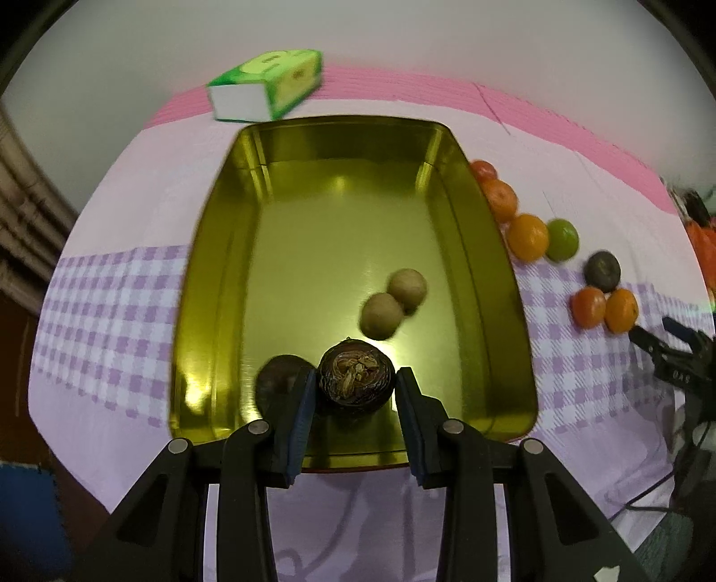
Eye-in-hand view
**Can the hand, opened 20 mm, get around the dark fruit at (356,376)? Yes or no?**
no

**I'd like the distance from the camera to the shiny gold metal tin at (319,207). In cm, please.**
The shiny gold metal tin at (319,207) sits about 20 cm away.

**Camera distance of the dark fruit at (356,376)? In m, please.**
Looks like 0.11 m.

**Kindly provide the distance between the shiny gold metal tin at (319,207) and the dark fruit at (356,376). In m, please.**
I'd say 0.14 m.

